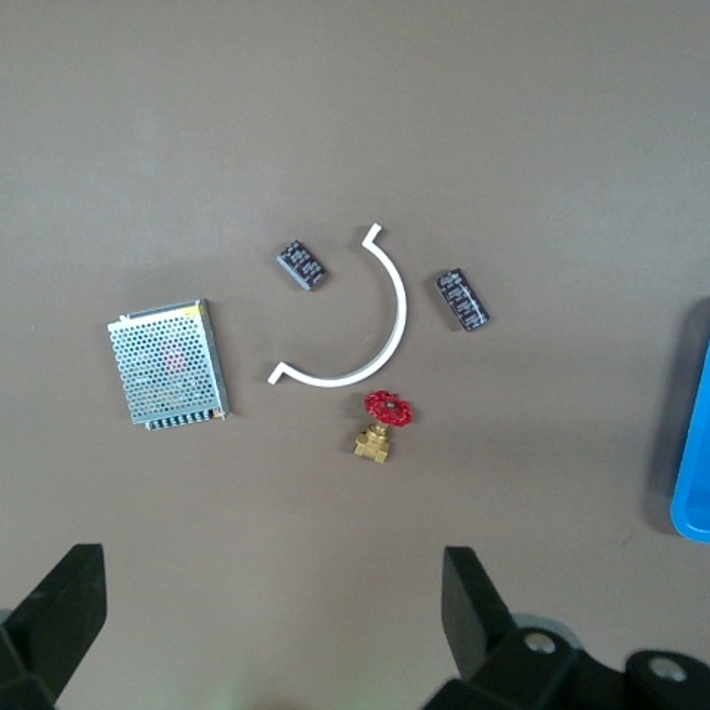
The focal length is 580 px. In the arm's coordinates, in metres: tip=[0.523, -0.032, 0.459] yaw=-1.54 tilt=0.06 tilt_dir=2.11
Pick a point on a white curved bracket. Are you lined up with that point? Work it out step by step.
White curved bracket: at (283, 369)
Spot straight below the gripper: (322, 368)
Offset right in the picture: about -0.041 m
Offset up in the picture: about 0.003 m
Picture right, in the arm's axes = (cos(yaw), sin(yaw)) = (cos(-1.54), sin(-1.54)) = (0.031, -1.000)
Picture up, in the arm's axes = (-sin(yaw), cos(yaw)) = (1.000, 0.031)
Move = offset right * picture right + offset up * picture up = -0.041 * (0.031, -1.000) + 0.003 * (1.000, 0.031) = (0.002, 0.041) m
New position = tip + move = (0.523, -0.032) + (0.002, 0.041) = (0.525, 0.009) m
Distance to move = sqrt(0.002^2 + 0.041^2) = 0.041 m
Lined up (within 0.02 m)? 0.041 >= 0.02, so no
